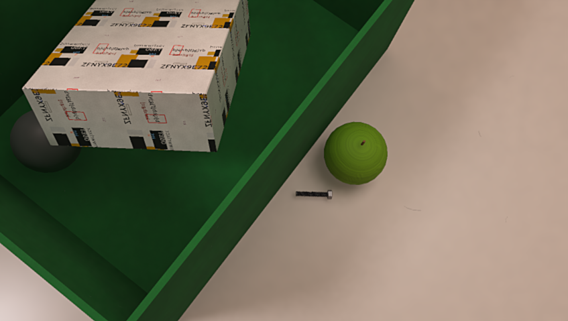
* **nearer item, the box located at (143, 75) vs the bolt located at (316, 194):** The box.
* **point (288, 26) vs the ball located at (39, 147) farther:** Point (288, 26).
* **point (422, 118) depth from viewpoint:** 22 inches.
